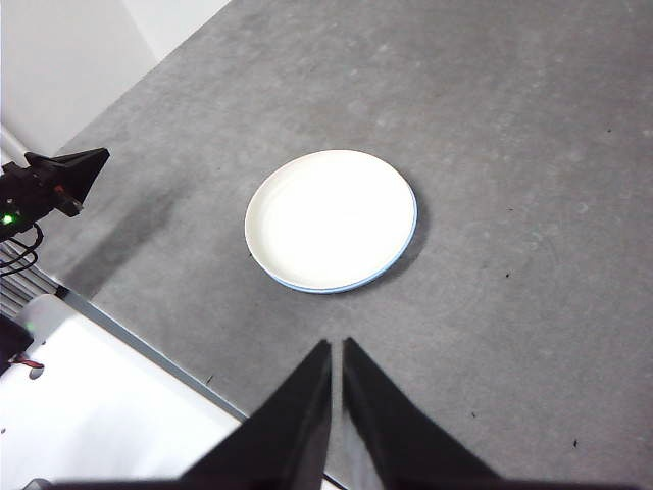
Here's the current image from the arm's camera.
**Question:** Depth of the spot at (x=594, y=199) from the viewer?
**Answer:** The camera sees the spot at (x=594, y=199) at a depth of 50.3 cm.

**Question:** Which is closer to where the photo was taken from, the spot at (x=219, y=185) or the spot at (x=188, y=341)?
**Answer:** Of the spot at (x=188, y=341) and the spot at (x=219, y=185), the one nearer the lens is the spot at (x=188, y=341).

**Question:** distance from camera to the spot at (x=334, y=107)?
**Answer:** The depth of the spot at (x=334, y=107) is 70.0 cm.

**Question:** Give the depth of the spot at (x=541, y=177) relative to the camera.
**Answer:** The estimated depth of the spot at (x=541, y=177) from the camera is 53.6 cm.

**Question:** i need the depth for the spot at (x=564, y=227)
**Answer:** Relative to the camera, the spot at (x=564, y=227) sits at a depth of 49.2 cm.

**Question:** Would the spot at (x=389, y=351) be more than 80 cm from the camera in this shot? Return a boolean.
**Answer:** False

